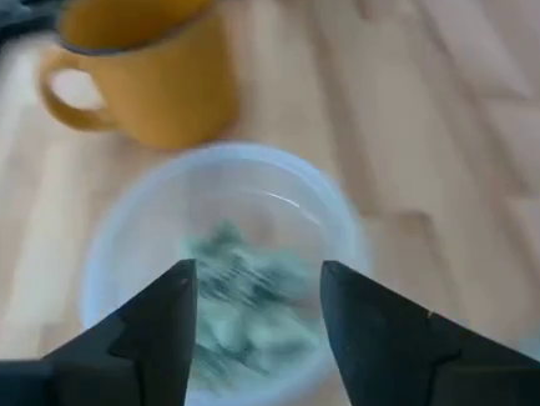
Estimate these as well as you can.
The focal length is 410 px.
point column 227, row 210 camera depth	199 millimeters.
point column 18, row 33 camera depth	405 millimeters.
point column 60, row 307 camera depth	234 millimeters.
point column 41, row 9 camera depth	404 millimeters.
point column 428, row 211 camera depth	242 millimeters.
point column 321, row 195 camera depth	157 millimeters.
